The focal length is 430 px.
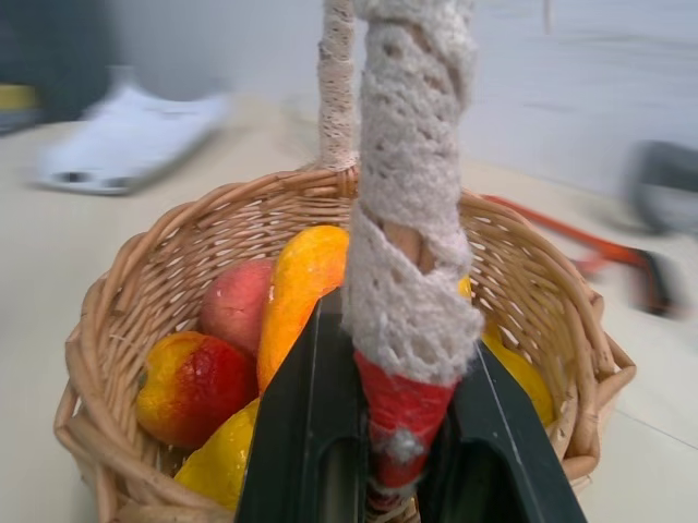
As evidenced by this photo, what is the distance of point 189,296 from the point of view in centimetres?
22.7

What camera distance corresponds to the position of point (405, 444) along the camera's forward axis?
5.9cm

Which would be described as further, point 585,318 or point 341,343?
point 585,318

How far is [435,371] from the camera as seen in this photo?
5.6cm

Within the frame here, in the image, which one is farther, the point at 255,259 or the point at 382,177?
the point at 255,259

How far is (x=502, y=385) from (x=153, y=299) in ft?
0.59

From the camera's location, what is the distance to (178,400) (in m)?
0.18

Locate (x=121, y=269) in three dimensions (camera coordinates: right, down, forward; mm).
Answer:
(-91, 3, 176)

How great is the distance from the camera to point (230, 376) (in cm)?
19.2

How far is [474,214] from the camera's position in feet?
0.76

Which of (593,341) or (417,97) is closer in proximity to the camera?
(417,97)

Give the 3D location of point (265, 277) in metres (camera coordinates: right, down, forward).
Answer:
(-0.040, 0.008, 0.222)

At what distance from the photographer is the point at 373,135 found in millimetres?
61

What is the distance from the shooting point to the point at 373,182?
0.201 feet

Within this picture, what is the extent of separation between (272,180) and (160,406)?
131mm

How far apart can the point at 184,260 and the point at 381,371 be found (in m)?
0.19

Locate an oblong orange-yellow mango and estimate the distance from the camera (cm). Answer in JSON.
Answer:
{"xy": [300, 288], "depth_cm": 17.9}

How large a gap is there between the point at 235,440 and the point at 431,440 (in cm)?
11.2
